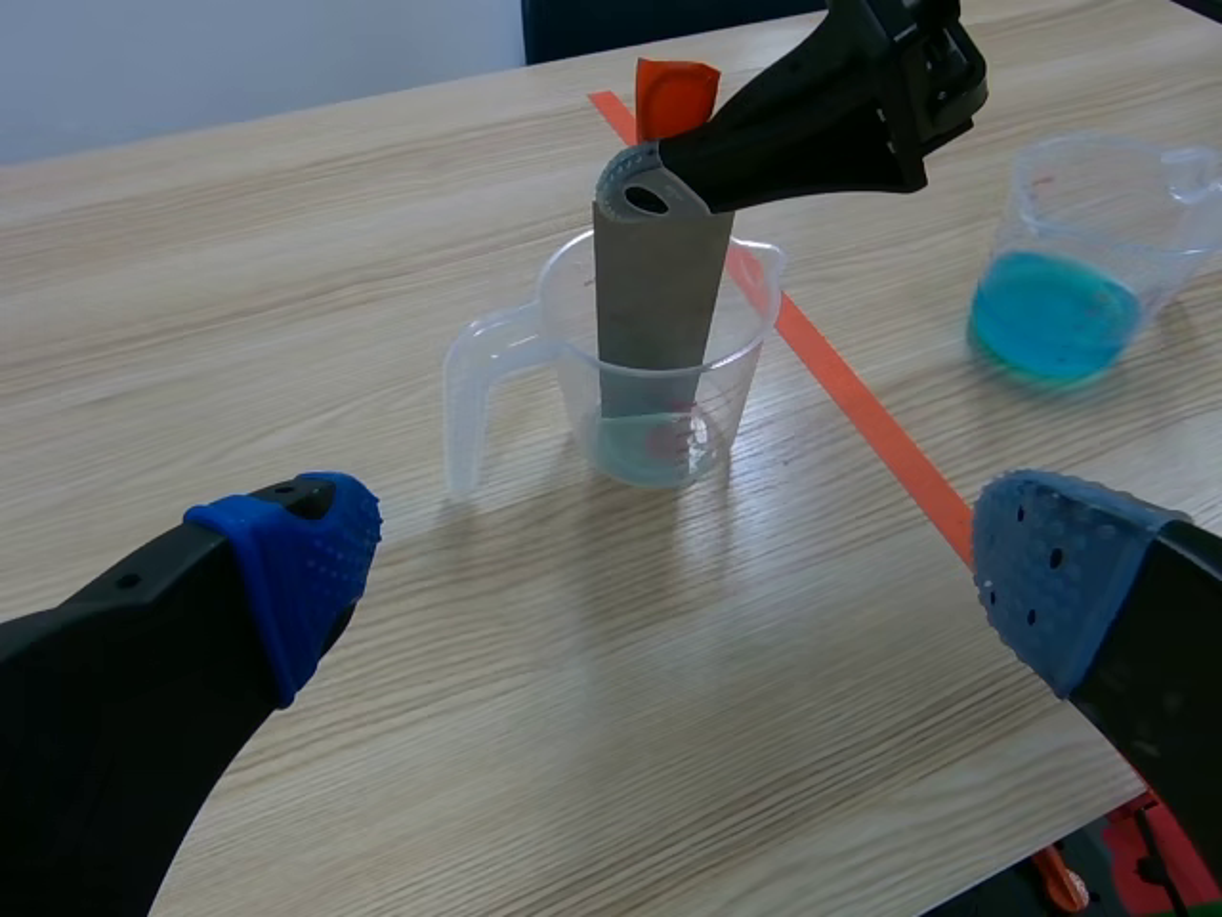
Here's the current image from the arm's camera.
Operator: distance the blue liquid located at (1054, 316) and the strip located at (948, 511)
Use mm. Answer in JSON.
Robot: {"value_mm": 111}
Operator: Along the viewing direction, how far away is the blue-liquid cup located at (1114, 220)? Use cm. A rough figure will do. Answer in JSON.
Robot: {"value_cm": 38}
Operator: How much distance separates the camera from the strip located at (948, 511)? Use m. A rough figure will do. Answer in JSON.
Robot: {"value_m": 0.34}
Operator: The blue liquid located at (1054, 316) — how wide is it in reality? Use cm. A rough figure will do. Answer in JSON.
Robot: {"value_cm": 7}
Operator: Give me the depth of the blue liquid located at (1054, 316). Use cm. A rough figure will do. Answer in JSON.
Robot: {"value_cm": 35}
